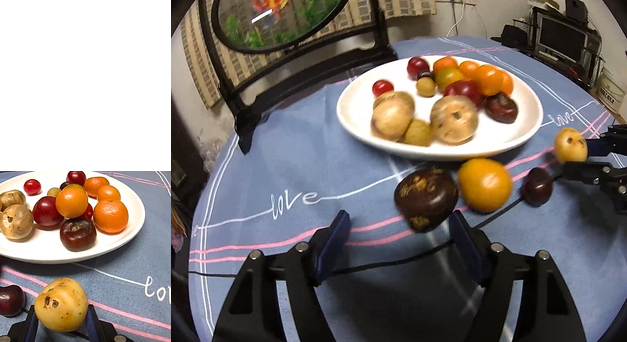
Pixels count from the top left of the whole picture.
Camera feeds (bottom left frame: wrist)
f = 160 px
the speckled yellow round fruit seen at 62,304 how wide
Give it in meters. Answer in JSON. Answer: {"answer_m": 0.037}
